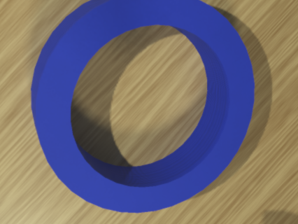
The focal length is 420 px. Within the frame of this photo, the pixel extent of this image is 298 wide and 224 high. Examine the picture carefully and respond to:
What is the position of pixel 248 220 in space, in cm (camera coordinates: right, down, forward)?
(6.3, 6.9, 26.0)

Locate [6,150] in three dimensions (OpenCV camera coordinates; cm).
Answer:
(-6.6, 1.8, 19.6)

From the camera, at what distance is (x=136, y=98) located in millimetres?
210

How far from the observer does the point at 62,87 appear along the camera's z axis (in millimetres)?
171

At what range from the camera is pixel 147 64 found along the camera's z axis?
206 mm

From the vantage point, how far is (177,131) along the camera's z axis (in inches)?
8.78

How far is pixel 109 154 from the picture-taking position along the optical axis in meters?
0.21

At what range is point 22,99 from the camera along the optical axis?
0.19 meters

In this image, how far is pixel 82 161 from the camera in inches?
7.23

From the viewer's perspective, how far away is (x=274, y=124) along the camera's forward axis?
244 mm

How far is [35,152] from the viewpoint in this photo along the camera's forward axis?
201mm
